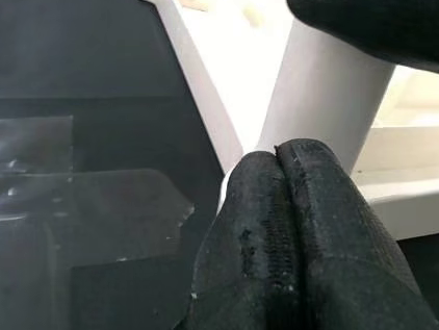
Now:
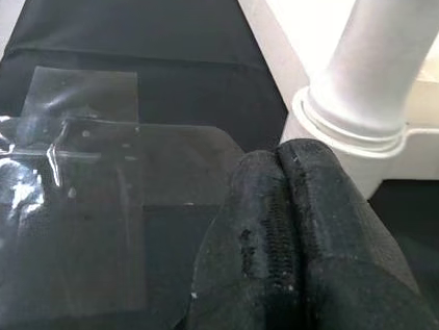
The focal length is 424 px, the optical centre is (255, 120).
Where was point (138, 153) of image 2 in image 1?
[69, 208]
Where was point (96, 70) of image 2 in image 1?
[26, 117]
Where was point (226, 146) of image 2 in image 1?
[164, 189]
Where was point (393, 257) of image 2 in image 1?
on the gripper
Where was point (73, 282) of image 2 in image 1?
out of view
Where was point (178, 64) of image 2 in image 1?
[116, 101]
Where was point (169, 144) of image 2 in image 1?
[103, 194]
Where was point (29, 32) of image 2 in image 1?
out of view
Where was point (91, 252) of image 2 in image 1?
[12, 329]
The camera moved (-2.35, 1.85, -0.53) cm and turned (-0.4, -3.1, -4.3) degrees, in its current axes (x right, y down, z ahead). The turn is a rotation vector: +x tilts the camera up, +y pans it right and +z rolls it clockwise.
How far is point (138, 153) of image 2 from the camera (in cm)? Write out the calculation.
In image 1: (69, 208)
Lens distortion: small
With the camera's turn undone = (69, 208) rotated by (0.4, 3.1, 4.3) degrees = (90, 190)
Parallax in x = 90 - 138 = -48 px
Pixels from centre = 90 - 255 = -165 px
Depth = (focal length × move right - pixels from centre × move ahead) / parallax = (424 × (-2.35) - (-165) × (-0.53)) / (-48) = (-996.4 - 87.45) / (-48) = -1083.85 / (-48) = 22.6 cm
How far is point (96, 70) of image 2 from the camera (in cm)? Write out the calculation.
In image 1: (26, 117)
Lens distortion: small
With the camera's turn undone = (26, 117) rotated by (0.4, 3.1, 4.3) degrees = (56, 98)
Parallax in x = 56 - 96 = -40 px
Pixels from centre = 56 - 255 = -199 px
Depth = (focal length × move right - pixels from centre × move ahead) / parallax = (424 × (-2.35) - (-199) × (-0.53)) / (-40) = (-996.4 - 105.47) / (-40) = -1101.87 / (-40) = 27.5 cm
